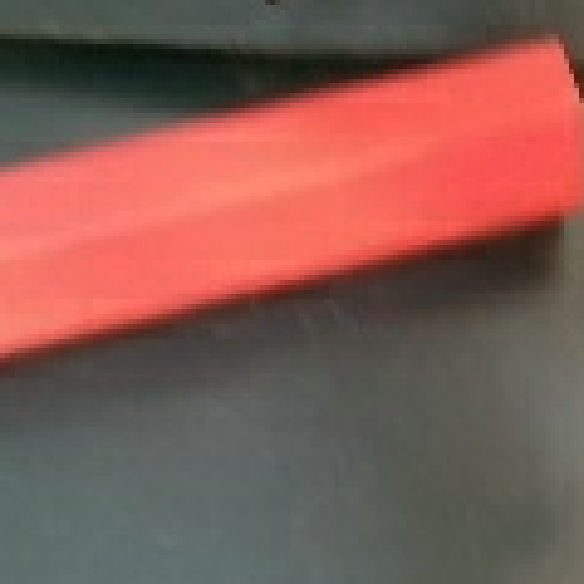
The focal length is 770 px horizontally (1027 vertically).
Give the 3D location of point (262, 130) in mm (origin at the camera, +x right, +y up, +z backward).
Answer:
(-6, 27, -169)

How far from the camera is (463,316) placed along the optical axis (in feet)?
0.581

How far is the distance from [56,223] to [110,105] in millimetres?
61

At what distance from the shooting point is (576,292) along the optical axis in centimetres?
17.5

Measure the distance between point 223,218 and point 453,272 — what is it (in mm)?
57

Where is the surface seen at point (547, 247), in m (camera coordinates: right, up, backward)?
(0.062, 0.008, -0.181)

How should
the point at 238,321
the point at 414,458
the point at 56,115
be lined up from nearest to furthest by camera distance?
1. the point at 414,458
2. the point at 238,321
3. the point at 56,115

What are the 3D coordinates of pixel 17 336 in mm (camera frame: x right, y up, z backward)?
(-58, -7, -173)

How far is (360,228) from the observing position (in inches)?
6.54

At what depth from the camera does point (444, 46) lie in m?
0.196

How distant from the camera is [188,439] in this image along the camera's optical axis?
0.175m

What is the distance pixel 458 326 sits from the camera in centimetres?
17.6

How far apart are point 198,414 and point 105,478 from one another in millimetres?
22

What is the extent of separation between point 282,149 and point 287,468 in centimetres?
5.2

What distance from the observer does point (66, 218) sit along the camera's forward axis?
167 mm

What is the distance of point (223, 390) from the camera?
17.9 cm

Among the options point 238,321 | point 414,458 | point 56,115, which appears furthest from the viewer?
point 56,115

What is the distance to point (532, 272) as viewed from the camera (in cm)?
17.9

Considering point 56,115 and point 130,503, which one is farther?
point 56,115

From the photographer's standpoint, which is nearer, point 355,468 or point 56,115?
point 355,468

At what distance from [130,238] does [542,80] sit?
0.302 ft
